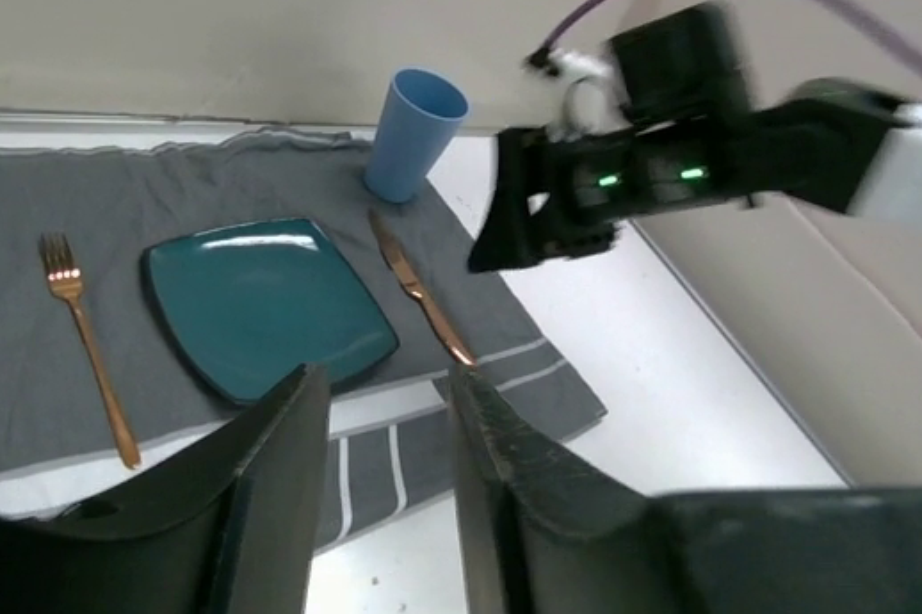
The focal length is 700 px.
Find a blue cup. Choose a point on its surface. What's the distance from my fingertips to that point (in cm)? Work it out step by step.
Where the fingertips would meet: at (383, 376), depth ≈ 14.9 cm
Blue cup: at (415, 134), depth ≈ 70.2 cm
Ahead = object depth - fingertip depth = 70.2 - 14.9 = 55.3 cm
Right of the fingertips ≈ 1.0 cm
Down from the fingertips ≈ -18.3 cm
Distance = √(ahead² + right² + down²) = √(55.3² + 1.0² + (-18.3)²) = 58.3 cm
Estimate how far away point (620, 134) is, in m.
0.452
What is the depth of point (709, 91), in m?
0.388
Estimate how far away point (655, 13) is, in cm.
95.3
